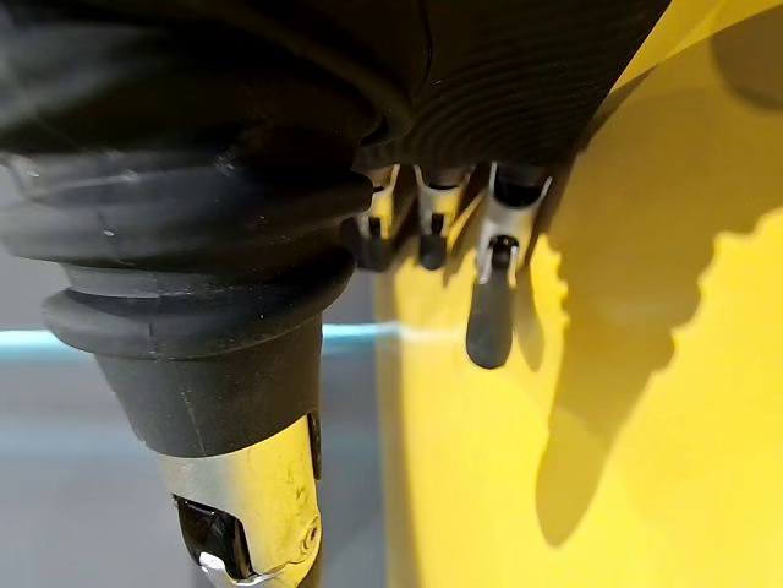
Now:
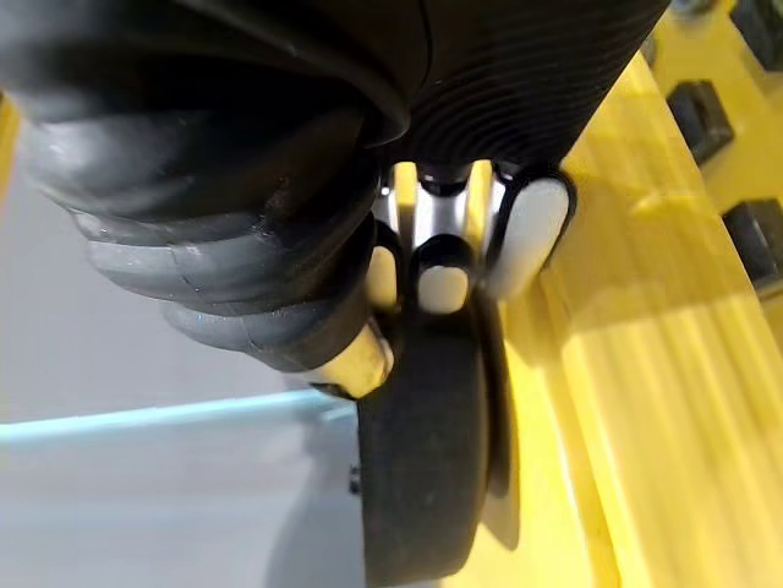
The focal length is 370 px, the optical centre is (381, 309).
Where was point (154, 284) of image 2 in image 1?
on the gripper
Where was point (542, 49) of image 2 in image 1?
on the gripper
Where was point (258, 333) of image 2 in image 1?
moved
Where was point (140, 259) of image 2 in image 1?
moved
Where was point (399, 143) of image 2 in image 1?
on the gripper
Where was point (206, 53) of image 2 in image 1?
on the gripper
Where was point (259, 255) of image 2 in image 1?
moved
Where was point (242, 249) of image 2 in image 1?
moved
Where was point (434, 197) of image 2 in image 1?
moved
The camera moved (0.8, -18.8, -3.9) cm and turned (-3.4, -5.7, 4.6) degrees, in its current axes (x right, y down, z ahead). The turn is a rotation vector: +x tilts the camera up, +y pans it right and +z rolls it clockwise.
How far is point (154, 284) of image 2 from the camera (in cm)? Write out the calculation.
Same point in image 1: it moves with the camera, so can't triangulate
Estimated depth ≈ 6.5 cm
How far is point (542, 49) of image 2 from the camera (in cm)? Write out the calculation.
Same point in image 1: it moves with the camera, so can't triangulate
Estimated depth ≈ 6.9 cm
